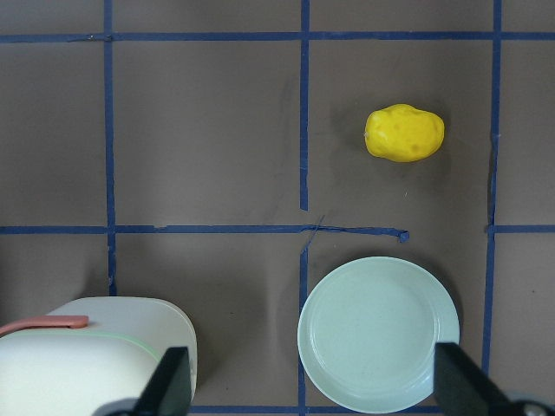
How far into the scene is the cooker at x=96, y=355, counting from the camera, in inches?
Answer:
13.7
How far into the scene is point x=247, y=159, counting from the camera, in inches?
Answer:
20.0
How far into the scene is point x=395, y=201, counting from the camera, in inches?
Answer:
20.1
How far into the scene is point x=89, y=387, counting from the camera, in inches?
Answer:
13.5
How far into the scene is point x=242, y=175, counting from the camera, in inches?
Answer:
20.0
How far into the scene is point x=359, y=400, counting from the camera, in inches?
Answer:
20.1
